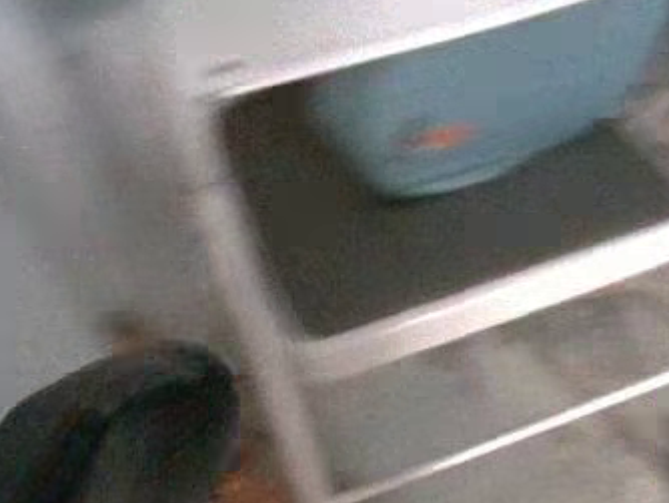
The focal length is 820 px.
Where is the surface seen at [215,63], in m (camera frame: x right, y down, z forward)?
(-0.063, -0.100, 0.461)

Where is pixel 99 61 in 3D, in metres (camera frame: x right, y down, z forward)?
(-0.228, -0.184, 0.847)

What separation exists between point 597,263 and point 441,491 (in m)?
0.391

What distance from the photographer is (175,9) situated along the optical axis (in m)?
0.422

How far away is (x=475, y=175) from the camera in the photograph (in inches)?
25.92

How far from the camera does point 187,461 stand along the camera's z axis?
0.292 ft

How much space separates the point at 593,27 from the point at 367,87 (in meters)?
0.166

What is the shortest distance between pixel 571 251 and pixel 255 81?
0.276 meters

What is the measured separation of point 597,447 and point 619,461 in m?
0.030

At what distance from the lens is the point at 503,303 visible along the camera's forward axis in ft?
1.988

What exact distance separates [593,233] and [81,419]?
0.595 meters

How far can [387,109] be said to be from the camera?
558 mm

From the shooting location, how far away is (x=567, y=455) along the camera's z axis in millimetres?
902

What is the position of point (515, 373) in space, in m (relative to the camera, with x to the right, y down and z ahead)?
(0.228, 0.153, 1.005)

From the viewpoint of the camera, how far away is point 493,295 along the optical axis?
596mm

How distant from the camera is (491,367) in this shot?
1021mm

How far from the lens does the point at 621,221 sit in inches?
24.71
